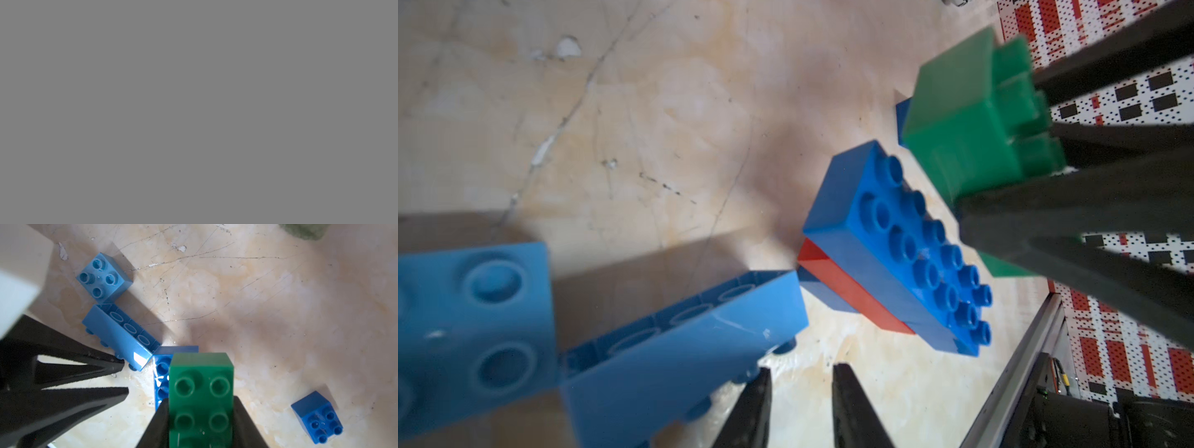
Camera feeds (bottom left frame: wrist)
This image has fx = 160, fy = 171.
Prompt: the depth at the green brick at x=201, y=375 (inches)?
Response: I'd estimate 3.2 in.

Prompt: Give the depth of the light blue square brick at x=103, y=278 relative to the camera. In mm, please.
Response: 148 mm.

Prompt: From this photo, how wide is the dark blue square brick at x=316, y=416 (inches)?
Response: Best guess: 1.3 in.

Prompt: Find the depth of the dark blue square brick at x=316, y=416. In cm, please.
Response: Estimated at 16.0 cm.

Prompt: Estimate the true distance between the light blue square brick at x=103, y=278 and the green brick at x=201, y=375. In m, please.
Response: Close to 0.126 m.

